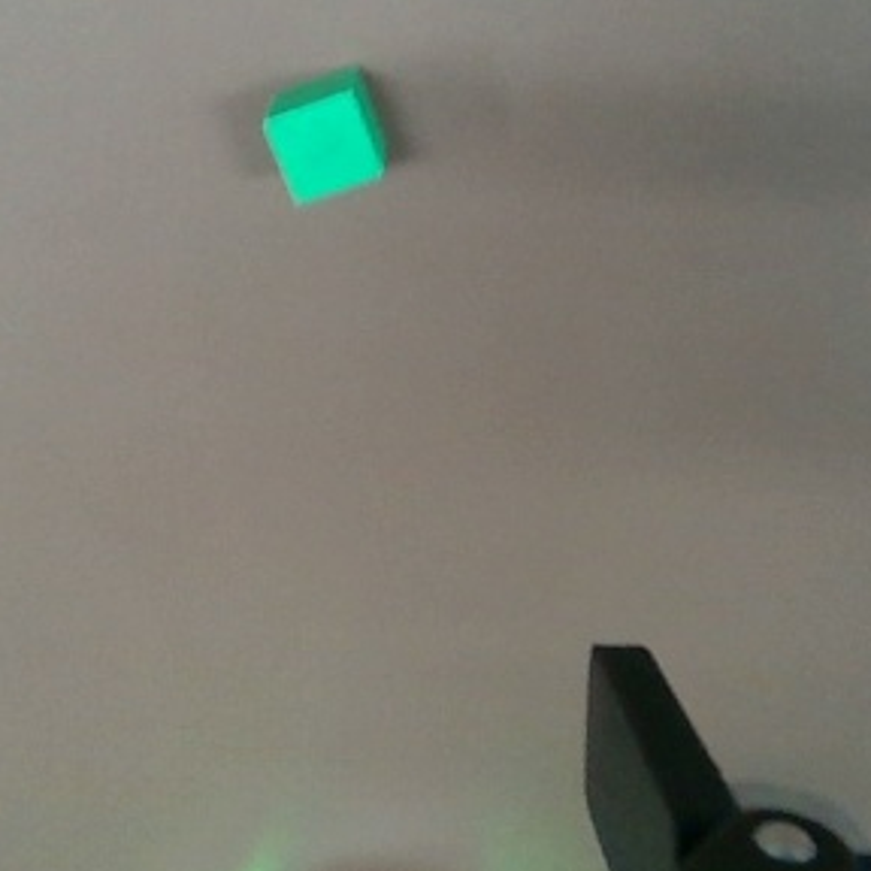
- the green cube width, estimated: 3.9 cm.
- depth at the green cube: 42.8 cm.
